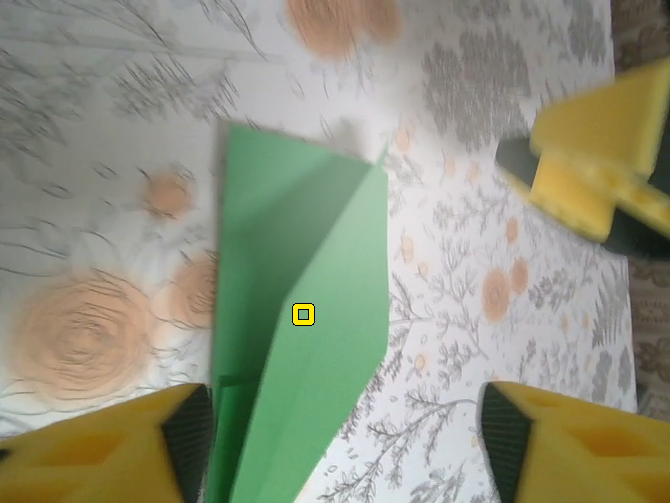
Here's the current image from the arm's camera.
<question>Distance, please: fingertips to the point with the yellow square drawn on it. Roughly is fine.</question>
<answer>74 mm</answer>
